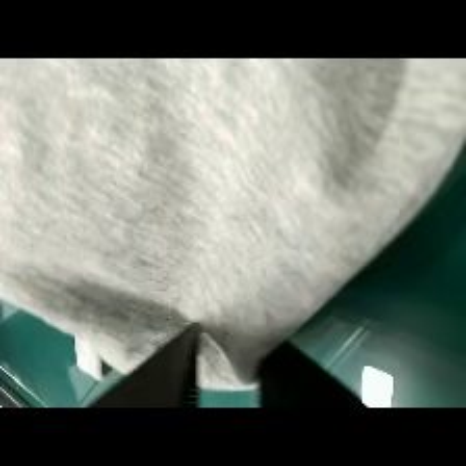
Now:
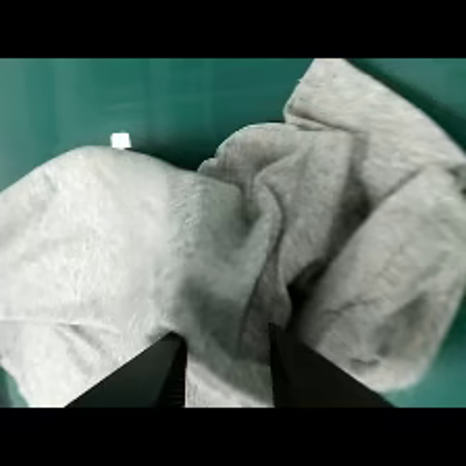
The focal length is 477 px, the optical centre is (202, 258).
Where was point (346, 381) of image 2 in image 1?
on the gripper
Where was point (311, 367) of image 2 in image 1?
on the gripper
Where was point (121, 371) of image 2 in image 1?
on the gripper
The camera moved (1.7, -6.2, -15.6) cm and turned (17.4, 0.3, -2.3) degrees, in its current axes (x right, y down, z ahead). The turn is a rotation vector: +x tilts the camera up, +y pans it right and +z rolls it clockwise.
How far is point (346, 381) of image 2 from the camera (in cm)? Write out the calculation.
Match in image 1: it moves with the camera, so can't triangulate
Depth by eye: about 11.8 cm
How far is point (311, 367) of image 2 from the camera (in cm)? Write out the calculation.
Match in image 1: it moves with the camera, so can't triangulate
Depth by eye: about 12.7 cm
